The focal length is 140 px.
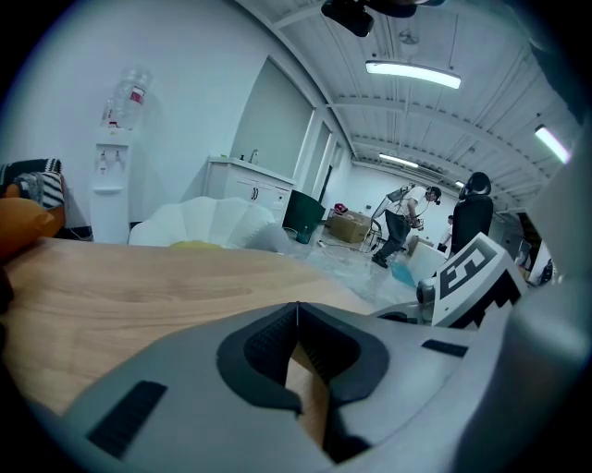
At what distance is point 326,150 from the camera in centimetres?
323.1

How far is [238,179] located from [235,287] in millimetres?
1170

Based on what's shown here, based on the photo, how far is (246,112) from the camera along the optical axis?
4.416 ft

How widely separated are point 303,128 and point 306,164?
0.713 metres

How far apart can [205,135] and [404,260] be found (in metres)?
4.193

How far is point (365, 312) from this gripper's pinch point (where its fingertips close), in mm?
216

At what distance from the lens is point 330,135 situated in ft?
10.201

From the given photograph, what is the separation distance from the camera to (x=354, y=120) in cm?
268.8

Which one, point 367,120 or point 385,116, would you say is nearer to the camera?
point 385,116

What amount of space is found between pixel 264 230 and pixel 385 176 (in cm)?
468.0

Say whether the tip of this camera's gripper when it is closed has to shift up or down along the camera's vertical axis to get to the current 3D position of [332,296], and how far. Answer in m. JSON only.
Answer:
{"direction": "down", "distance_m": 0.075}

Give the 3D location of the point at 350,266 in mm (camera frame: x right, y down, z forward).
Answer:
(680, 387, 1657)

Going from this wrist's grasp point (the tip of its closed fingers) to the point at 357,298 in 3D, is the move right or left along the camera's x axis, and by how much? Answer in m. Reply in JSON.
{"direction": "right", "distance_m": 0.133}

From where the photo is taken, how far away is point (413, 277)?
178.0cm

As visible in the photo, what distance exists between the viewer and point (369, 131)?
289.9cm

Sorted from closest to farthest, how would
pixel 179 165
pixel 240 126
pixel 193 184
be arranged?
pixel 179 165
pixel 193 184
pixel 240 126

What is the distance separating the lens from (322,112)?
2353mm

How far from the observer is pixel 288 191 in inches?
70.56

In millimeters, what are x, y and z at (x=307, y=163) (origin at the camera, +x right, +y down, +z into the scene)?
(245, -1468, 2667)

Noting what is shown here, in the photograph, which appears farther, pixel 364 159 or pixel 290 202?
pixel 364 159

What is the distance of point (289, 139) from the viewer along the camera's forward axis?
2141mm

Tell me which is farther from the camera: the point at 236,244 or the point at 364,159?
the point at 364,159

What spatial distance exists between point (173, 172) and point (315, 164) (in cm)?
292.6

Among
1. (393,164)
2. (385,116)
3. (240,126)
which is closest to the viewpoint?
(240,126)

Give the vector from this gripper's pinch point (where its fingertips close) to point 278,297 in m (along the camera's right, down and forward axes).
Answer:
(-0.037, 0.056, 0.122)

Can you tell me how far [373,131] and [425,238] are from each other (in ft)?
11.998

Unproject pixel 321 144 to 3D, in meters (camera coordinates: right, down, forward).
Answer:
(0.621, -2.194, 2.986)
